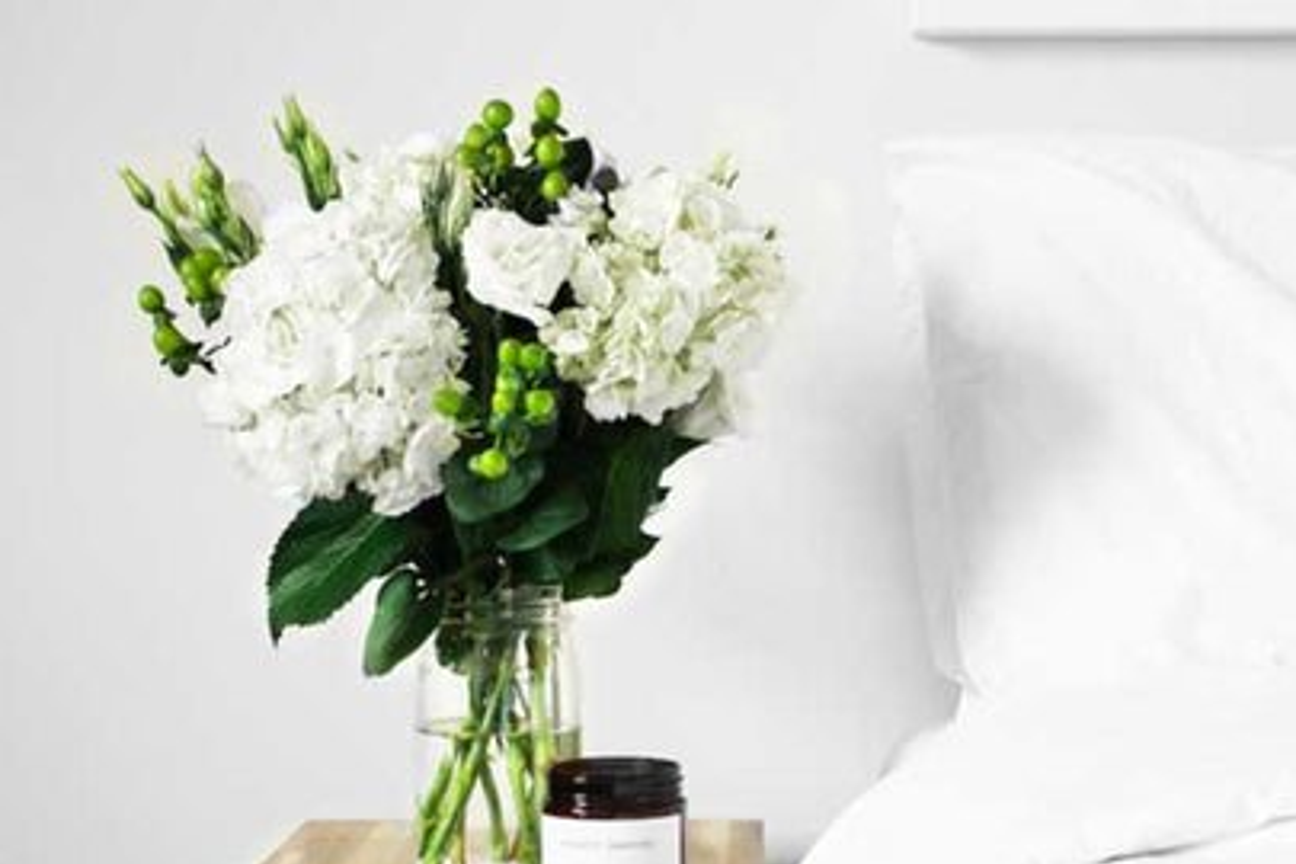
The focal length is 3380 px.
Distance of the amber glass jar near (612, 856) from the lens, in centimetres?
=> About 166.6 centimetres from the camera.
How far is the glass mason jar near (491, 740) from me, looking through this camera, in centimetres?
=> 178.7 centimetres from the camera.
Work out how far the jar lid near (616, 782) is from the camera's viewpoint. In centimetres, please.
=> That's 167.5 centimetres.
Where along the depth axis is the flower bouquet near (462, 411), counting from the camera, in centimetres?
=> Roughly 167.8 centimetres.
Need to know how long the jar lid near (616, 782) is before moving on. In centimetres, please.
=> It measures roughly 6.7 centimetres.
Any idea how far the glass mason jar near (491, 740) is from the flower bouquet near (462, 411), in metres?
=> Roughly 0.203 metres in a straight line.
